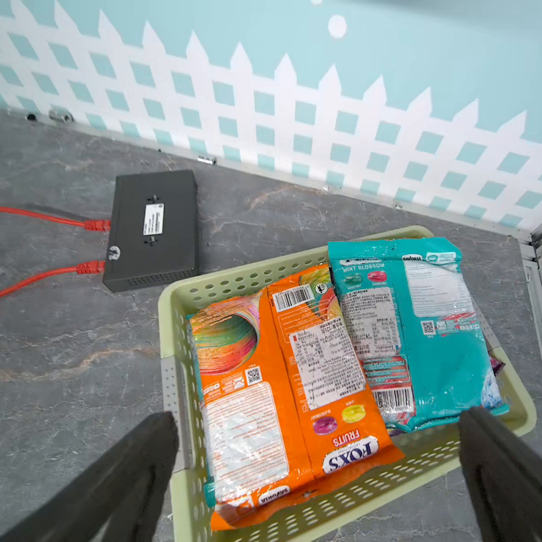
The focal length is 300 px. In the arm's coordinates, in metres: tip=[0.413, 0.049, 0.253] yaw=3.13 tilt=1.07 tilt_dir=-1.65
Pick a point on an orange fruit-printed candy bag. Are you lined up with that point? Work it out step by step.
Orange fruit-printed candy bag: pixel (348, 443)
Where the gripper would land if it went straight down: (292, 464)
Error right in the image ≈ 0.041 m
Error up in the image ≈ 0.012 m
Image right, in the arm's axes = (cos(yaw), sin(yaw)) = (cos(3.13), sin(3.13)) = (-1.000, 0.012)
Image up, in the arm's axes = (-sin(yaw), cos(yaw)) = (-0.012, -1.000)
Move = error right × image right + error up × image up = 0.041 × (-1.000, 0.012) + 0.012 × (-0.012, -1.000) = (-0.041, -0.012) m
New position = tip + move = (0.413, 0.049) + (-0.041, -0.012) = (0.372, 0.037) m
Distance to move = √((-0.041)² + (-0.012)²) = 0.043 m
Lined up (within 0.02 m)? 0.043 ≥ 0.02, so no
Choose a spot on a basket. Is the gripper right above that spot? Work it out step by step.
Basket: pixel (327, 516)
Where the gripper would land if it went straight down: (292, 464)
Error right in the image ≈ 0.028 m
Error up in the image ≈ -0.029 m
Image right, in the arm's axes = (cos(yaw), sin(yaw)) = (cos(3.13), sin(3.13)) = (-1.000, 0.012)
Image up, in the arm's axes = (-sin(yaw), cos(yaw)) = (-0.012, -1.000)
Move = error right × image right + error up × image up = 0.028 × (-1.000, 0.012) + (-0.029) × (-0.012, -1.000) = (-0.028, 0.029) m
New position = tip + move = (0.413, 0.049) + (-0.028, 0.029) = (0.385, 0.078) m
Distance to move = √((-0.028)² + 0.029²) = 0.040 m
Lined up (within 0.02 m)? 0.040 ≥ 0.02, so no
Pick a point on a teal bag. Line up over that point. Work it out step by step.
Teal bag: pixel (405, 301)
Where the gripper would land if it went straight down: (292, 464)
Error right in the image ≈ 0.100 m
Error up in the image ≈ 0.122 m
Image right, in the arm's axes = (cos(yaw), sin(yaw)) = (cos(3.13), sin(3.13)) = (-1.000, 0.012)
Image up, in the arm's axes = (-sin(yaw), cos(yaw)) = (-0.012, -1.000)
Move = error right × image right + error up × image up = 0.100 × (-1.000, 0.012) + 0.122 × (-0.012, -1.000) = (-0.101, -0.121) m
New position = tip + move = (0.413, 0.049) + (-0.101, -0.121) = (0.312, -0.072) m
Distance to move = √((-0.101)² + (-0.121)²) = 0.158 m
Lined up before moving (within 0.02 m)? 0.158 ≥ 0.02, so no
